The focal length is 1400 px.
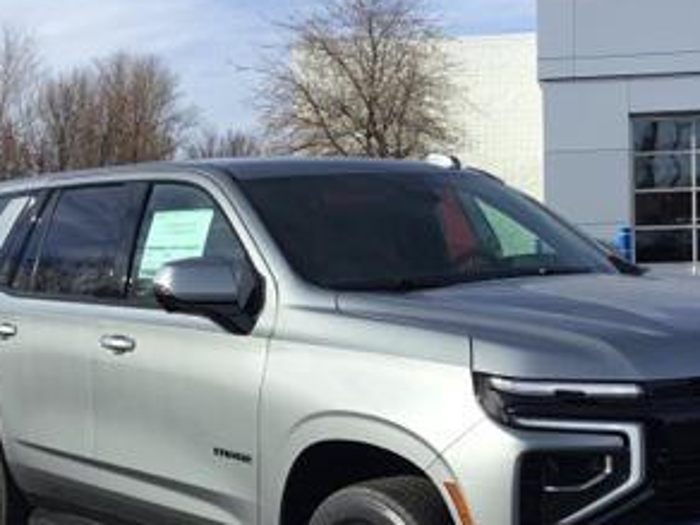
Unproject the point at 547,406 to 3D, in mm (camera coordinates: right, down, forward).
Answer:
(552, 402, 3876)

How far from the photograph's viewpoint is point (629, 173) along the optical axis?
23813 millimetres

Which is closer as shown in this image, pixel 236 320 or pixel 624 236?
pixel 236 320

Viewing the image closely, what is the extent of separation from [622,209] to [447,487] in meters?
20.4

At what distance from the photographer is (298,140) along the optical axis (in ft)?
123

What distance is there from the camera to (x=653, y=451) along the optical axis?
152 inches

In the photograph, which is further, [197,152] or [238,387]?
[197,152]

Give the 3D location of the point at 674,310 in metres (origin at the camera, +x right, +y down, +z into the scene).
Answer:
(1.01, 0.15, 4.31)

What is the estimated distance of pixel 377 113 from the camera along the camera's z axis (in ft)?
119

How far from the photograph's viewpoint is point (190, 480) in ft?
16.5

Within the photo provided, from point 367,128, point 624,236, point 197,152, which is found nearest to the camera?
point 624,236

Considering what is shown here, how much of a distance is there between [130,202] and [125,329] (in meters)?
0.61

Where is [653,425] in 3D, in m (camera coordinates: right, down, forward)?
(0.84, 0.45, 3.85)

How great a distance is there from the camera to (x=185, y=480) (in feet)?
16.6

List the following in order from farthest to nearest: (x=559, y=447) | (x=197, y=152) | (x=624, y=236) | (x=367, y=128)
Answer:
(x=197, y=152) > (x=367, y=128) > (x=624, y=236) > (x=559, y=447)

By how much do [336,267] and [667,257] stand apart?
2011 centimetres

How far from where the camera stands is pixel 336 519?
14.3ft

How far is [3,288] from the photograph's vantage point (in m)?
6.41

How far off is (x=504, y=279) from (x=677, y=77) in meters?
19.6

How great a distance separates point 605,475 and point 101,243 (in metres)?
2.71

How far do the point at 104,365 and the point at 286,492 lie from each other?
122 cm

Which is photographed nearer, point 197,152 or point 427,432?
point 427,432

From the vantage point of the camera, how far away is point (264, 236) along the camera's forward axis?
16.4 ft
